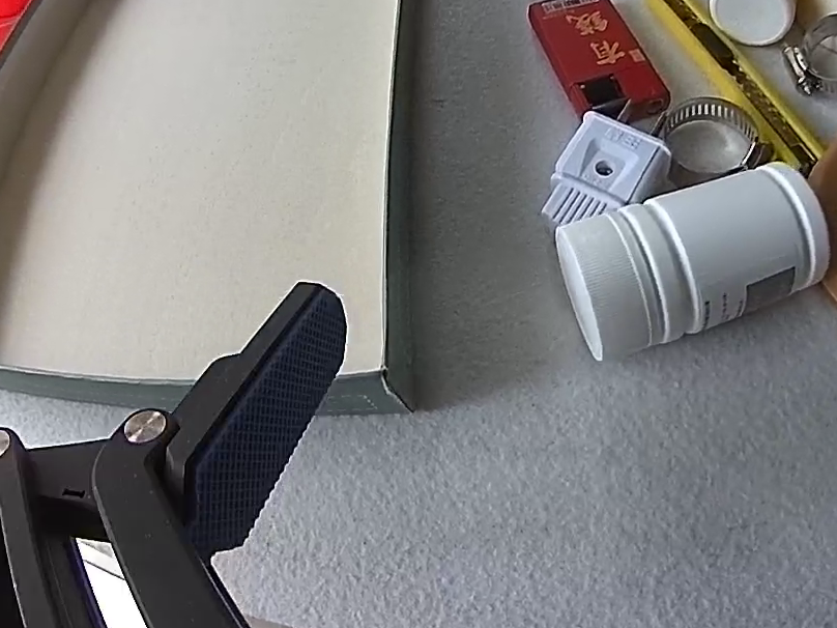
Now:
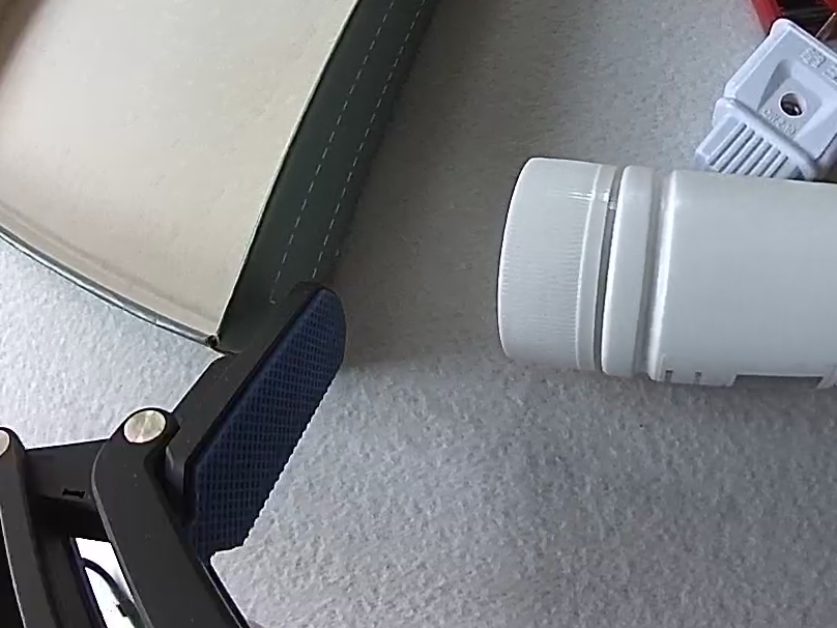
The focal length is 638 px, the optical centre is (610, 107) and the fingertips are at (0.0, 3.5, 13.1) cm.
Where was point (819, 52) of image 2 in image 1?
[618, 129]
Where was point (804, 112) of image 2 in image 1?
[613, 171]
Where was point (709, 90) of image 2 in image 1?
[546, 170]
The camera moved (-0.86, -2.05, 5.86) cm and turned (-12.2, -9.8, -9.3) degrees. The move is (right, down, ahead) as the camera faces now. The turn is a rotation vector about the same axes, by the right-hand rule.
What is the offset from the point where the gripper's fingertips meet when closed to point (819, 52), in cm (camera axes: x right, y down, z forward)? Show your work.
Same point in image 1: (618, 129)
Lens distortion: too large to triangulate
Estimated depth: about 13.9 cm
Right of the camera: about 4.8 cm
Down from the camera: about -1.3 cm
From the fingertips = (right, down, depth) - fingertips = (4.8, -1.3, 13.9) - (0.0, 3.5, 13.1) = (4.8, -4.8, 0.8) cm
Between the fingers? no
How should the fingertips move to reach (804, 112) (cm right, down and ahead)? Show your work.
Same point in image 1: (613, 171)
Lens distortion: too large to triangulate
Estimated depth: about 13.7 cm
Right of the camera = (x - centre x) * depth / focal length = (804 - 610) * 13.7 / 638 = 4.2 cm
Down from the camera = (y - centre y) * depth / focal length = (112 - 107) * 13.7 / 638 = 0.1 cm
From the fingertips = (right, down, depth) - fingertips = (4.2, 0.1, 13.7) - (0.0, 3.5, 13.1) = (4.2, -3.4, 0.6) cm
Between the fingers? no
